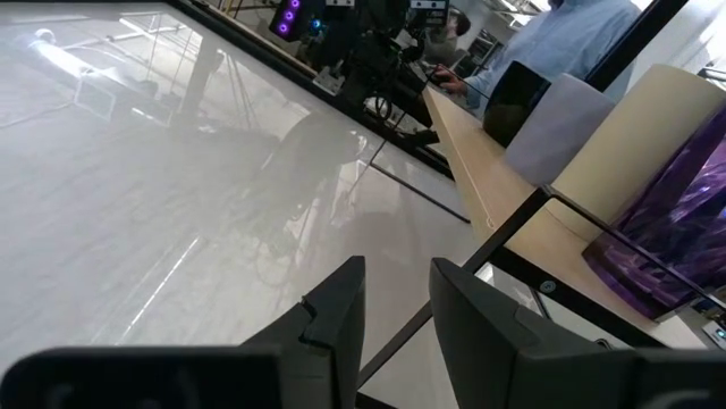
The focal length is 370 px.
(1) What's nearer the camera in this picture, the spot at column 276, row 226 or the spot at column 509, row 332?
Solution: The spot at column 509, row 332
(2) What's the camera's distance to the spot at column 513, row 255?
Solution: Roughly 0.215 m
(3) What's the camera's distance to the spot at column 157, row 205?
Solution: Roughly 0.333 m
